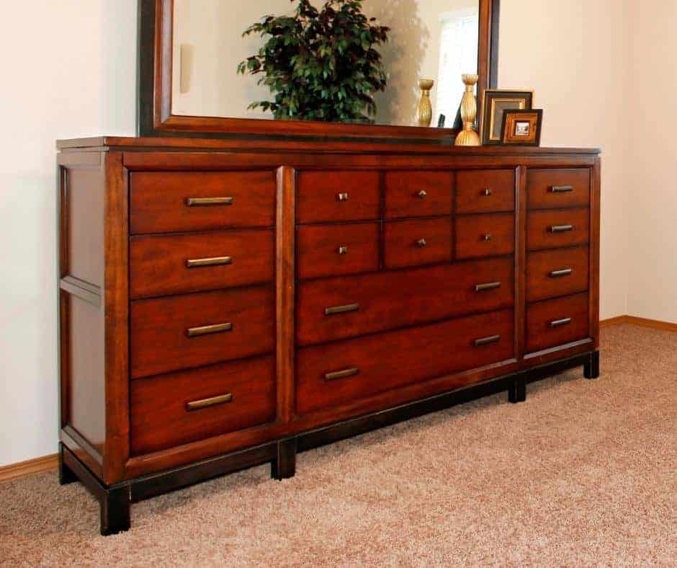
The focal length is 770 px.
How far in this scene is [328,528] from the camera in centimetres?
201

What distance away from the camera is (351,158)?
2.39m

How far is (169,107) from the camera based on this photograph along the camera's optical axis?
7.89ft

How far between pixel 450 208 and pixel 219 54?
3.10 feet

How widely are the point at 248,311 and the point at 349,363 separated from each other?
437mm

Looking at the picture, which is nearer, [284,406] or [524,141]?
[284,406]

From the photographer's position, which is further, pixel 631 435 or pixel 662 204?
pixel 662 204

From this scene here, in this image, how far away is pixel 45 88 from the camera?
2268 mm

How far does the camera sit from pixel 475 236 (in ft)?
9.25

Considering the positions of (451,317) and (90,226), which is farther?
(451,317)

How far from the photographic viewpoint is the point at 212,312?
6.98 ft

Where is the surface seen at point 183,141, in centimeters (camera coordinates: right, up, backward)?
(-41, 37, -202)

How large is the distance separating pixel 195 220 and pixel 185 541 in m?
0.83

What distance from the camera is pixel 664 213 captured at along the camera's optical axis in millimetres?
4430

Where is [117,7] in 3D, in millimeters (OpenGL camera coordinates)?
(-682, 854, -2373)

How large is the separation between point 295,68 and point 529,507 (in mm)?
1622

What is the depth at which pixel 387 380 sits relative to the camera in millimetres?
2590

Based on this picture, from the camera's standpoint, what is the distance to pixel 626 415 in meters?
2.92

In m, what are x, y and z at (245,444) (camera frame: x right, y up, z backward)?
(-0.27, -0.47, -2.24)

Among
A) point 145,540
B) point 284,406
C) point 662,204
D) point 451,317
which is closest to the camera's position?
point 145,540

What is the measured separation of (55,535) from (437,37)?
233cm

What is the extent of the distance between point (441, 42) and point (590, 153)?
79 cm

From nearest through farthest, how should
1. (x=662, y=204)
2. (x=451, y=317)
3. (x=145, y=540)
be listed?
(x=145, y=540) → (x=451, y=317) → (x=662, y=204)
